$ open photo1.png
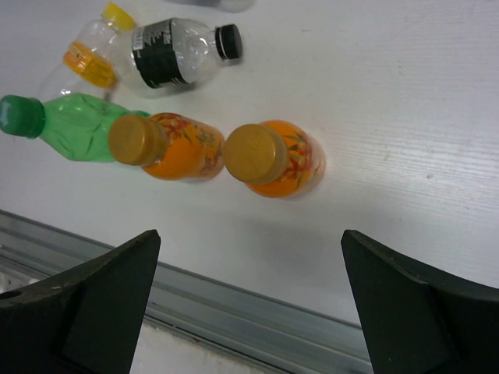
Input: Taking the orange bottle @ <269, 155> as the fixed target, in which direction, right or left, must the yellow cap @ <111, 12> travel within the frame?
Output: Right
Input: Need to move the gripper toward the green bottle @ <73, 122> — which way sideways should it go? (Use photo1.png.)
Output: Left
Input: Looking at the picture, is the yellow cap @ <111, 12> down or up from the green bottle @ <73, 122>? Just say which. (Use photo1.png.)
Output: Up
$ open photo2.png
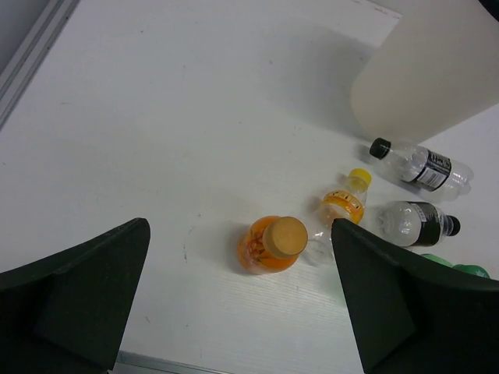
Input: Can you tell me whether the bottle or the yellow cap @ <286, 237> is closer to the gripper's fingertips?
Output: The yellow cap
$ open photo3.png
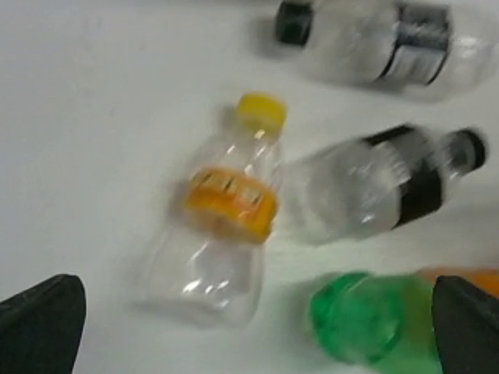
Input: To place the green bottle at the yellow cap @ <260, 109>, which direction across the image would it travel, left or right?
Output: Left
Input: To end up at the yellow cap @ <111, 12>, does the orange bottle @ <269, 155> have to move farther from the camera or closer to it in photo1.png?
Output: Farther
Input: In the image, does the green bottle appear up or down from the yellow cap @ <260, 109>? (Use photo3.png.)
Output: Down
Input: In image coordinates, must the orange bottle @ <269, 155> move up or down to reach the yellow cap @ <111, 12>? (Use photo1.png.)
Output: Up
